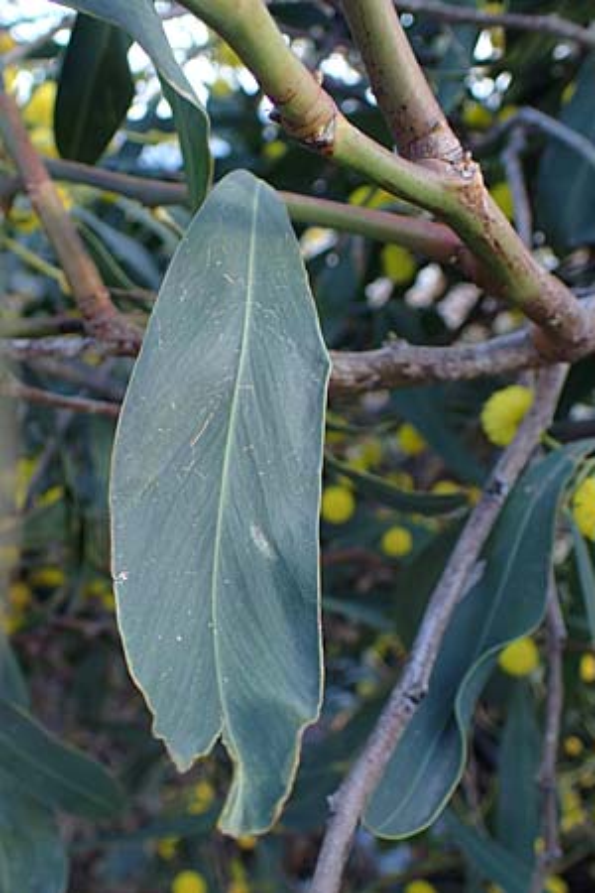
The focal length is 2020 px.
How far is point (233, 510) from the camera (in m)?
0.326
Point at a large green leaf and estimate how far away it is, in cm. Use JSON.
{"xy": [225, 499], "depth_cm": 32.6}
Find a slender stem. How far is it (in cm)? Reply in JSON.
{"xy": [296, 207], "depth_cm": 36.2}
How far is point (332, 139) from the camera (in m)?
0.311
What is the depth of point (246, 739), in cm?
30.8
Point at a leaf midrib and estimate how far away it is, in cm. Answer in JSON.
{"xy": [227, 467], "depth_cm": 32.8}
